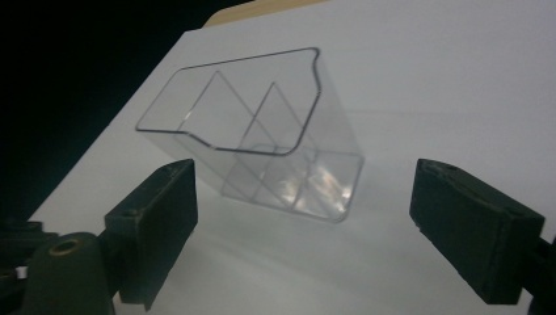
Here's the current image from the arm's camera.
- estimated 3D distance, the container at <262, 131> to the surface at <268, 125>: 7 mm
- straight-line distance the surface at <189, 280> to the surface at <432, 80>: 257 mm
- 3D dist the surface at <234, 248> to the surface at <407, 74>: 209 mm
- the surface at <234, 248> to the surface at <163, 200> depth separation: 158 mm
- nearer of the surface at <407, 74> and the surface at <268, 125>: The surface at <268, 125>
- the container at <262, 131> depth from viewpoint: 211 mm
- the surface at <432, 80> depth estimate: 232 mm
